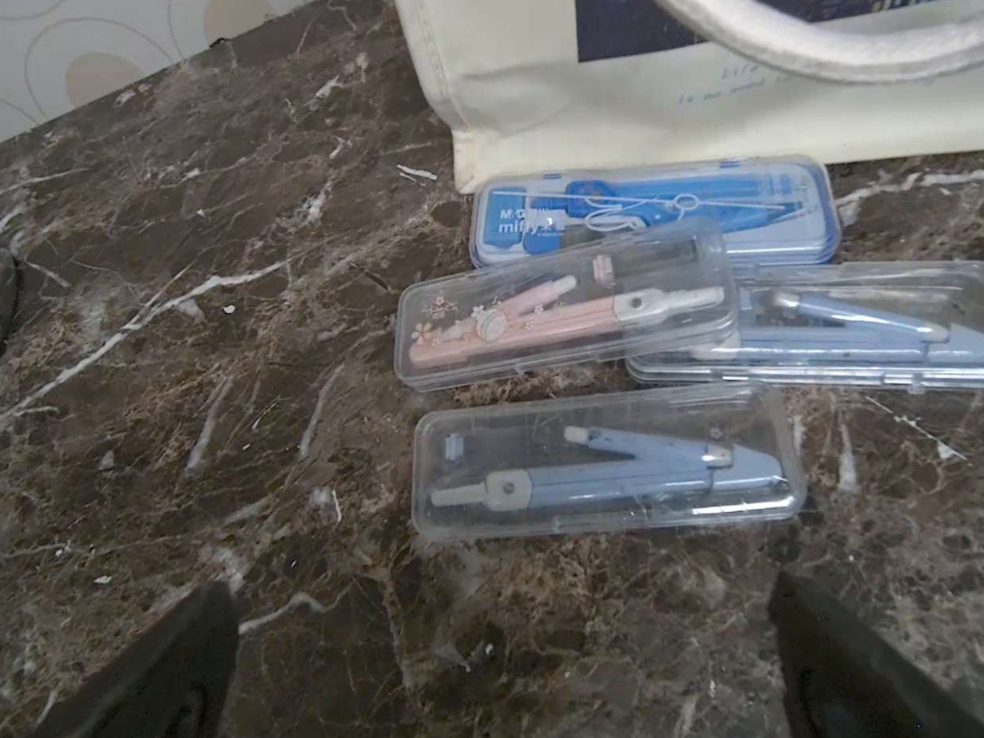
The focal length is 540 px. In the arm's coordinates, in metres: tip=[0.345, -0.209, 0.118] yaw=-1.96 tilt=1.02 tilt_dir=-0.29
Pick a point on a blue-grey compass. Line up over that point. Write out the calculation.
Blue-grey compass: at (607, 469)
Spot straight below the gripper: (555, 629)
Offset right in the picture ~ 0.023 m
Offset up in the picture ~ 0.047 m
Picture right, in the arm's axes = (cos(yaw), sin(yaw)) = (cos(-1.96), sin(-1.96)) = (-0.379, -0.925)
Picture up, in the arm's axes = (-sin(yaw), cos(yaw)) = (0.925, -0.379)
Move = offset right * picture right + offset up * picture up = 0.023 * (-0.379, -0.925) + 0.047 * (0.925, -0.379) = (0.035, -0.039) m
Goal = tip + move = (0.345, -0.209) + (0.035, -0.039) = (0.380, -0.248) m
Distance to move = sqrt(0.035**2 + (-0.039)**2) = 0.052 m
Lined up already (within 0.02 m)? 0.052 >= 0.02, so no
